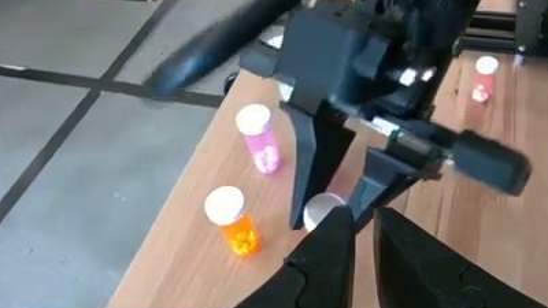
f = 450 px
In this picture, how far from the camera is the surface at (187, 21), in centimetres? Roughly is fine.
about 229 centimetres

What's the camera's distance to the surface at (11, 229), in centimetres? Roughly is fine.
about 169 centimetres

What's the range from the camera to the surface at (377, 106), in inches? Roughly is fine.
about 9 inches

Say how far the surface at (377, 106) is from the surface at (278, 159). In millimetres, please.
about 152 millimetres

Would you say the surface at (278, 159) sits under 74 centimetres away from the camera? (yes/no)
yes

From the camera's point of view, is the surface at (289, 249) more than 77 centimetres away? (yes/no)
no

